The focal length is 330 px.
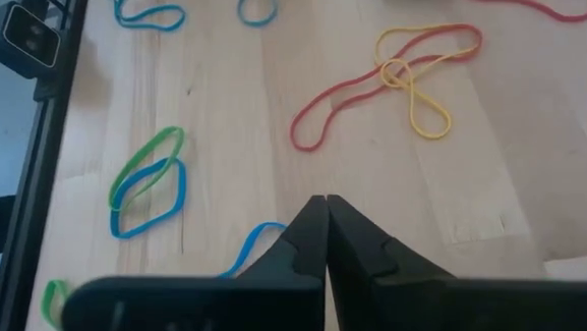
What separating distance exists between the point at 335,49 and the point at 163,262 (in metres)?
0.196

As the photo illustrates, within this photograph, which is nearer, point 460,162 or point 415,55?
point 460,162

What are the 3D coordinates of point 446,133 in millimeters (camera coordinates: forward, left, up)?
(208, -96, 20)

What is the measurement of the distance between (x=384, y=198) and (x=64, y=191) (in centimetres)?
24.2

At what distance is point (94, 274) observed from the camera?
8.88 inches

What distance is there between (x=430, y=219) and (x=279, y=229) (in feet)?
0.297

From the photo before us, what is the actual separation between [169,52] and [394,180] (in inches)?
8.71

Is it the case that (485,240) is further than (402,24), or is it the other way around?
(402,24)

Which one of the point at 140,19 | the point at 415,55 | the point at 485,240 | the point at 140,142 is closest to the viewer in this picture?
the point at 485,240

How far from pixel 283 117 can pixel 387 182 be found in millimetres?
86

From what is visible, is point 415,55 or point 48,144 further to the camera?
point 48,144

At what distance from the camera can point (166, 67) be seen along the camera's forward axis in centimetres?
28.4

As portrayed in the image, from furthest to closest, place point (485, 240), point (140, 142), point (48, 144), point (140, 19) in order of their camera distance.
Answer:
1. point (140, 19)
2. point (48, 144)
3. point (140, 142)
4. point (485, 240)

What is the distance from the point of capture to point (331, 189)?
0.694 ft

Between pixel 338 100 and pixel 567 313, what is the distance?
8.20 inches

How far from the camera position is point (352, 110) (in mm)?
229

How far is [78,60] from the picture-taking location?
31.5 cm

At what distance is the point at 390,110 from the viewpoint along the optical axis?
0.223m

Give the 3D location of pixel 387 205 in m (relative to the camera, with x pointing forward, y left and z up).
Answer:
(0.200, -0.056, -0.024)

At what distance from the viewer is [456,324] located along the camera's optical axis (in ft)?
0.123

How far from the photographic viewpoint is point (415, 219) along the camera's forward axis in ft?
0.634

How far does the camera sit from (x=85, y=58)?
1.029 feet

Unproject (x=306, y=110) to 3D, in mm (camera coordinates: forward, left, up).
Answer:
(237, -10, 39)
